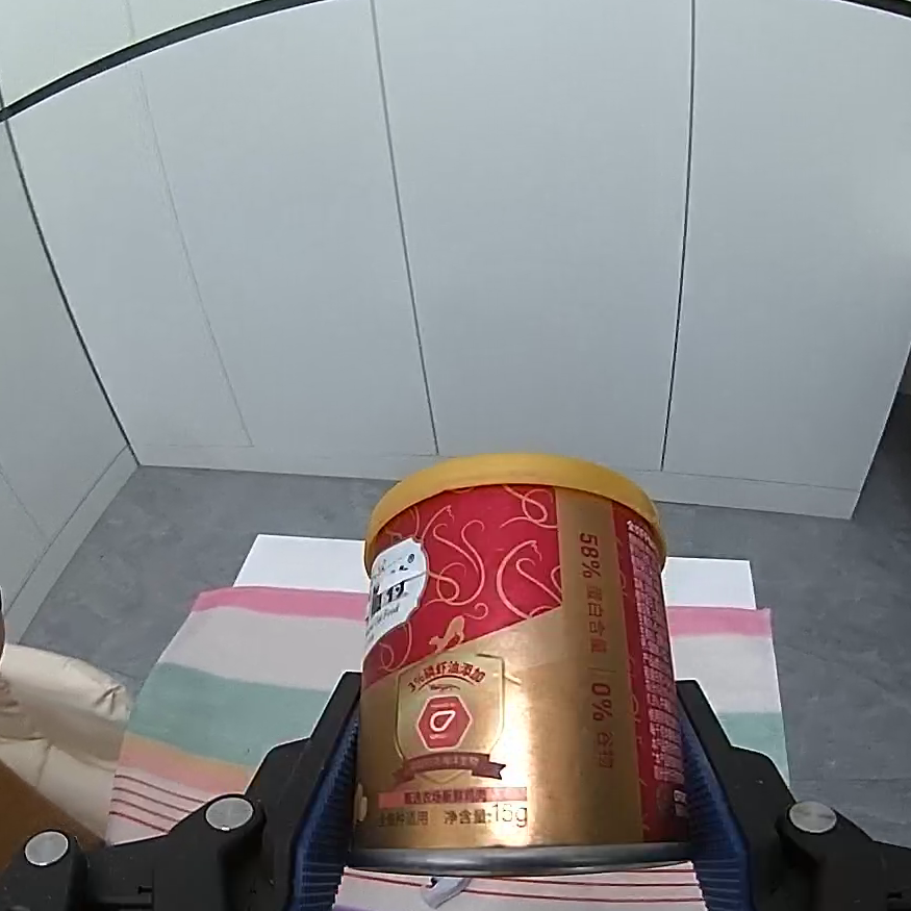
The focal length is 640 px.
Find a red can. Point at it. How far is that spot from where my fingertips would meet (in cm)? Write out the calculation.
Where the fingertips would meet: at (518, 705), depth ≈ 12.9 cm
Red can: at (511, 662), depth ≈ 8.6 cm
Forward = object depth - fingertip depth = 8.6 - 12.9 = -4.3 cm
Right of the fingertips ≈ -0.1 cm
Down from the fingertips ≈ -1.8 cm
Total distance = √(forward² + right² + down²) = √((-4.3)² + (-0.1)² + (-1.8)²) = 4.7 cm
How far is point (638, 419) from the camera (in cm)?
122.2
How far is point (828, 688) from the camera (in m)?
1.023
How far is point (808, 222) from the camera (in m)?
0.868
